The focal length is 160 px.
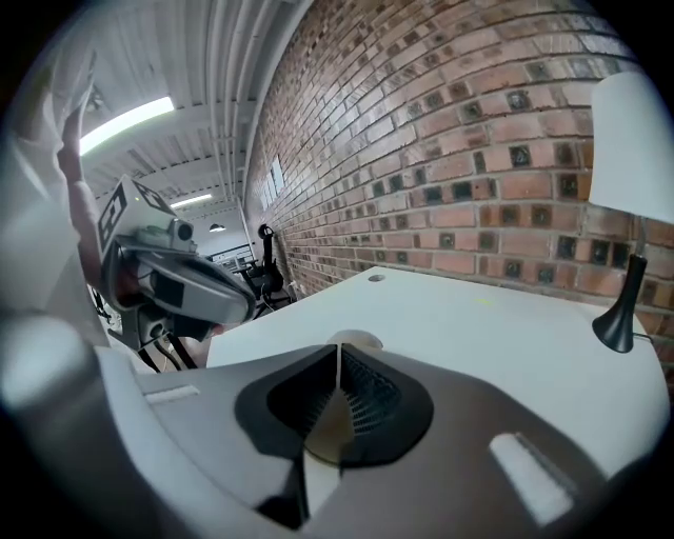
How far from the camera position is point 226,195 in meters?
3.557

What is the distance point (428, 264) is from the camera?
1.446 ft

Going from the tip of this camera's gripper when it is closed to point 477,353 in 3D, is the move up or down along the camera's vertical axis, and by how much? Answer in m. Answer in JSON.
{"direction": "down", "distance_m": 0.071}

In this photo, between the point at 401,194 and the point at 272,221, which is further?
the point at 272,221

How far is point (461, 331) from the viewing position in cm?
21.9

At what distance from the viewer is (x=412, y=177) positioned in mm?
392

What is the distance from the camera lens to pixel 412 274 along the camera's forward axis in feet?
1.575

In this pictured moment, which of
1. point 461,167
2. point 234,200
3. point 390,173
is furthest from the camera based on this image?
point 234,200

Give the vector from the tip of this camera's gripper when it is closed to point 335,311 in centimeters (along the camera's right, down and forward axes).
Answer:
(-0.2, 5.1, 26.9)

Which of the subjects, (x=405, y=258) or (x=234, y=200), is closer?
(x=405, y=258)

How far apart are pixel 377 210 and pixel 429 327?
425mm

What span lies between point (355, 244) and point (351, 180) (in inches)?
10.78

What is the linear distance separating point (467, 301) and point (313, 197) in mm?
884

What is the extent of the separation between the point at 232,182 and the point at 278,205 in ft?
10.730

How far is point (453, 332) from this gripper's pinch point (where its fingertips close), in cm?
23.9

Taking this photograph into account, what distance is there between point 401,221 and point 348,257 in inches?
14.18

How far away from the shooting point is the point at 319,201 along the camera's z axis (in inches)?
33.10

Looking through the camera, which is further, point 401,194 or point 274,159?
point 274,159

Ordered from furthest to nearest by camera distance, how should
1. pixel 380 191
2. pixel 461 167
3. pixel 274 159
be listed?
pixel 274 159
pixel 380 191
pixel 461 167

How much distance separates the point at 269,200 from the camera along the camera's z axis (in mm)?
1783

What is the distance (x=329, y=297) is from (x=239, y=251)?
14.754 feet

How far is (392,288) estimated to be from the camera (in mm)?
420

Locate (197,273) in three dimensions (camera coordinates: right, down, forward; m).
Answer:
(-0.102, 0.004, 0.092)

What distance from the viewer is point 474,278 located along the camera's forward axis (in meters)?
0.333

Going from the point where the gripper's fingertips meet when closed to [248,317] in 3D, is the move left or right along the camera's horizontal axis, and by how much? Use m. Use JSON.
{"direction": "left", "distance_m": 0.064}

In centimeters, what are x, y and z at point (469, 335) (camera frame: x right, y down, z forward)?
(21.2, 11.0, 20.6)

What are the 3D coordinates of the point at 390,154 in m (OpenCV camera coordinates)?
(0.157, -0.350, 0.416)
